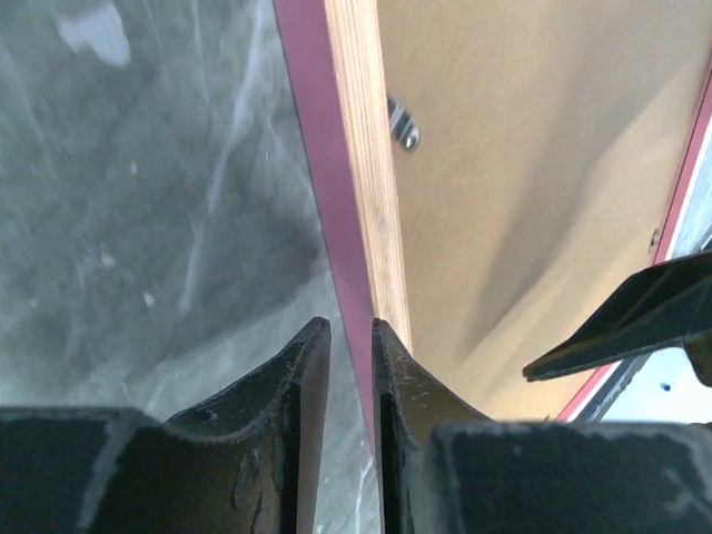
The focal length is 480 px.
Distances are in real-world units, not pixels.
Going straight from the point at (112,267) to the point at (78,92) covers 4.0 centimeters.
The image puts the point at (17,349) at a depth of 10.9 centimeters.
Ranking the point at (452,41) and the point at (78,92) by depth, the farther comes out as the point at (452,41).
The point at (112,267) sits 11.6 centimeters from the camera.
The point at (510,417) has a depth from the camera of 33.4 centimeters.
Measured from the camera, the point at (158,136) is 11.1 centimeters away.
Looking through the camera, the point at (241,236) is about 13.7 centimeters away.
